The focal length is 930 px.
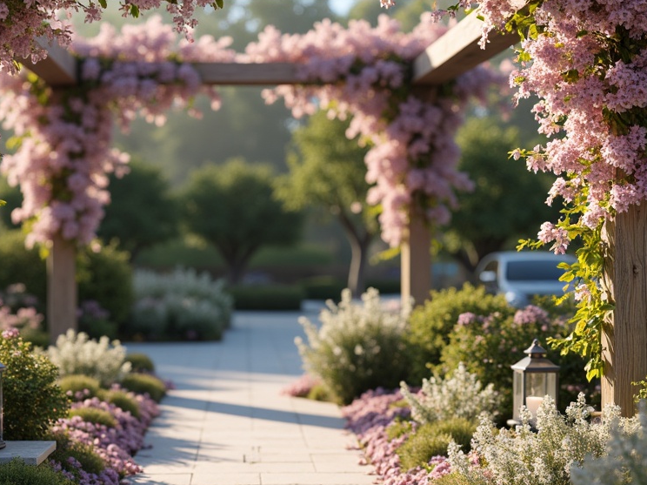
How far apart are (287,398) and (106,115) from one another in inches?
152

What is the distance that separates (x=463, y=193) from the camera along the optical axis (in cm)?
2273

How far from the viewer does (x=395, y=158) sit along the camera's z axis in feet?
35.6

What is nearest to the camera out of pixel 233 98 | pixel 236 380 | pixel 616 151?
pixel 616 151

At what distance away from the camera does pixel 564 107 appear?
222 inches

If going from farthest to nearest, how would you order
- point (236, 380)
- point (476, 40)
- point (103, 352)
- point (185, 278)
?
point (185, 278) > point (236, 380) > point (103, 352) > point (476, 40)

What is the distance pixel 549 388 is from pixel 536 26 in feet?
7.38

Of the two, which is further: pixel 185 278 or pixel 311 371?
pixel 185 278

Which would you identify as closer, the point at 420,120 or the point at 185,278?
the point at 420,120

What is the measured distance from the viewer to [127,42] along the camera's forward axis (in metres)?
10.5

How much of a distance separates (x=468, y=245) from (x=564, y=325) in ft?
56.0

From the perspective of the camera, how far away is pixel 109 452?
639 centimetres

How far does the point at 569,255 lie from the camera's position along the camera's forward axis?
15.5 metres

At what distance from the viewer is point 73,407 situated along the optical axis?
24.1 ft

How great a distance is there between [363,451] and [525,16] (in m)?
3.36

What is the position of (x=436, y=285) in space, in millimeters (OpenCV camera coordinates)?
(3576, 1354, 29804)

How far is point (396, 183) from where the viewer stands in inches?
432

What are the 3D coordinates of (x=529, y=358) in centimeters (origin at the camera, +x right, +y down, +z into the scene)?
(130, 74, 601)

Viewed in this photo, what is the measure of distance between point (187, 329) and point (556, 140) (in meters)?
11.4

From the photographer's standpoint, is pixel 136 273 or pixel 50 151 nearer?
pixel 50 151

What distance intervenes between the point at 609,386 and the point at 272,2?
53.0 meters

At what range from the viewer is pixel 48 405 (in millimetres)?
5836

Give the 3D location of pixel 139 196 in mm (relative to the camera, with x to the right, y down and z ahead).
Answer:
(-5087, -1277, 25425)
